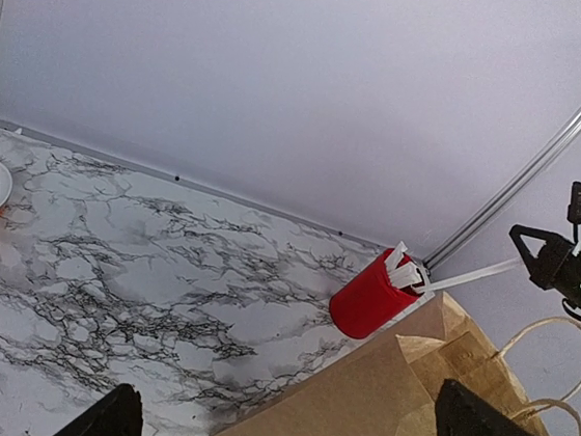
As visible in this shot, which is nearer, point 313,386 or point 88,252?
point 313,386

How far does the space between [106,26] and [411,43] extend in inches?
20.43

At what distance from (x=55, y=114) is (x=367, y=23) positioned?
587 mm

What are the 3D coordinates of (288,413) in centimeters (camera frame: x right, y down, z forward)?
(-0.1, 17.0, 27.3)

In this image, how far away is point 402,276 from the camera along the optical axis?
51.3cm

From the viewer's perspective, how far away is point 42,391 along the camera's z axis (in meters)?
0.296

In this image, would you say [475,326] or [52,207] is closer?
[475,326]

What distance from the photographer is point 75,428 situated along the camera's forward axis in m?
0.062

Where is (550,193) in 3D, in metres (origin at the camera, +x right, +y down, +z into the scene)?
(0.666, -0.065, 0.729)

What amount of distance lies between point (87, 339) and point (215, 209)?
353 millimetres

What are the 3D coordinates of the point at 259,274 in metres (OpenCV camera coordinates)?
(-0.054, 0.100, 0.611)

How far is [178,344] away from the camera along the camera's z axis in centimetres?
44.2

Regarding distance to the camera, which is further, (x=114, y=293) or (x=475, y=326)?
(x=114, y=293)

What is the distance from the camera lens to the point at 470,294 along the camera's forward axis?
867 millimetres

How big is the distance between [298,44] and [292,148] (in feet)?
0.697

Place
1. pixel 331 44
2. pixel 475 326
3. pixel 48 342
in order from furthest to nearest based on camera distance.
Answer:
1. pixel 331 44
2. pixel 48 342
3. pixel 475 326

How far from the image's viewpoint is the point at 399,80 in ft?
1.964

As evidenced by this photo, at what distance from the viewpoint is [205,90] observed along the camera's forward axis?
1.867 ft

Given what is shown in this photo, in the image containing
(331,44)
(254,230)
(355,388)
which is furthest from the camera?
(254,230)

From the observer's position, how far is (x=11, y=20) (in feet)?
1.296

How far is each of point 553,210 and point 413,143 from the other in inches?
16.62

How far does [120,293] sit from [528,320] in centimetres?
86.1

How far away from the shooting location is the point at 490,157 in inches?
29.65
